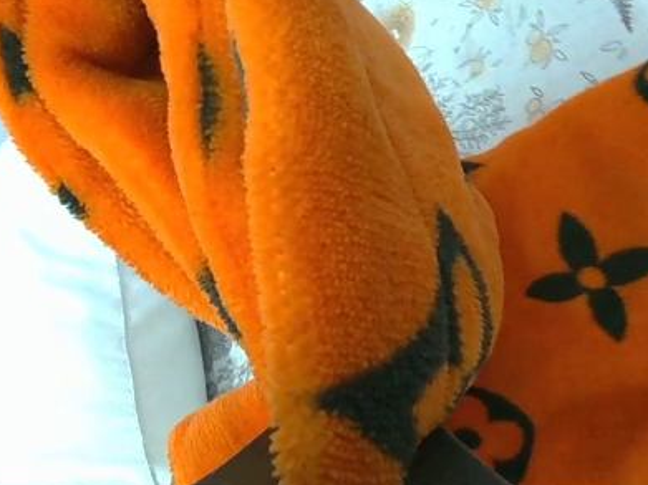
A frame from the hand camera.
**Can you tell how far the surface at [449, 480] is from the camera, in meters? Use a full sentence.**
The surface at [449, 480] lies at roughly 0.077m from the camera.

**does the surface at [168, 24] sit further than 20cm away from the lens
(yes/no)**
no

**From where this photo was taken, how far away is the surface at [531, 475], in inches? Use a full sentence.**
The camera sees the surface at [531, 475] at a depth of 9.0in.

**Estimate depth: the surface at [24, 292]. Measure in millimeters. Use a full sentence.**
Seen from the camera, the surface at [24, 292] lies at a depth of 489mm.

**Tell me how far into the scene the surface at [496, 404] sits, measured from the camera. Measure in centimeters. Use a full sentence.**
From where the picture was taken, the surface at [496, 404] is about 24.3cm away.

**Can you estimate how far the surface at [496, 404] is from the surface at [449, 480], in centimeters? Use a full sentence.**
The segment joining the surface at [449, 480] and the surface at [496, 404] has a length of 17.7cm.

